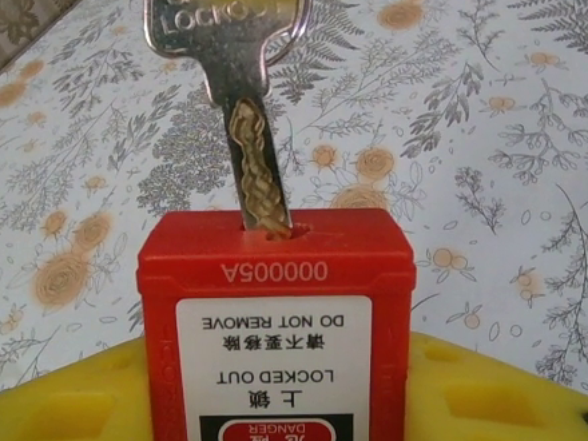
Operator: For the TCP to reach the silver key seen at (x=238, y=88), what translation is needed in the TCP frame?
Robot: Left by 0.6 centimeters, up by 4.8 centimeters, forward by 0.7 centimeters.
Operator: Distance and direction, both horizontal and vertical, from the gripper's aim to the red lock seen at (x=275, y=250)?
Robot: Left by 0.0 centimeters, up by 3.0 centimeters.
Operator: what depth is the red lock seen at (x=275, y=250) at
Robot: 7.3 centimeters.
